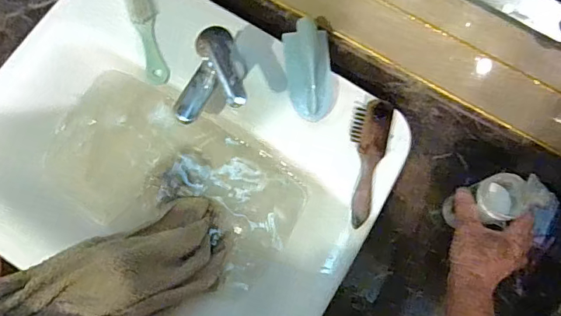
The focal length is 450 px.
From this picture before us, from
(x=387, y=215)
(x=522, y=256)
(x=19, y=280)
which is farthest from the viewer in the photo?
(x=387, y=215)

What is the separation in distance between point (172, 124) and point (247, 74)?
0.136 meters

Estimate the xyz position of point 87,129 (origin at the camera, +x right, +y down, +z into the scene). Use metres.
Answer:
(-0.284, -0.042, 0.660)

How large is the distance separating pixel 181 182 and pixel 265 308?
0.683 ft

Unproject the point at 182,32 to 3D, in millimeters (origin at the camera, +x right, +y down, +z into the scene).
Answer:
(-141, -181, 647)

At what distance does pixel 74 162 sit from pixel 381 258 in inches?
18.74

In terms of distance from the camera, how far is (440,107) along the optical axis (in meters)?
0.653

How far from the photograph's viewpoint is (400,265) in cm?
67.7

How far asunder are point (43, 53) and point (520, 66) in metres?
0.633

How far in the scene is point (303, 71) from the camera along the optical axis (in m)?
0.578

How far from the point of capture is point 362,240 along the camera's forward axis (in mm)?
585

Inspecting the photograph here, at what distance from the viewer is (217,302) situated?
23.17 inches

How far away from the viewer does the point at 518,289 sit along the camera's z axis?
0.662 m

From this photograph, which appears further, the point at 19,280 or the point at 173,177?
the point at 173,177

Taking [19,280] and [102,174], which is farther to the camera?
[102,174]

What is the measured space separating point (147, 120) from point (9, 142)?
0.618 ft

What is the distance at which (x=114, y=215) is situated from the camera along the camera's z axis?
0.644 metres

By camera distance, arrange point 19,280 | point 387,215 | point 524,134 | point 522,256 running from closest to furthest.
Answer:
point 19,280 → point 522,256 → point 524,134 → point 387,215

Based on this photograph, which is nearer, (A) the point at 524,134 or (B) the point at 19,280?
(B) the point at 19,280

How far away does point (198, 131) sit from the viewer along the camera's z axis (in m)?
0.677

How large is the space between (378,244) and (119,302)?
0.395 meters

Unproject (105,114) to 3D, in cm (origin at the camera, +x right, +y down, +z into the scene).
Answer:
(-26.0, -6.4, 66.5)

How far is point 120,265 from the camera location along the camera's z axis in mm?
445
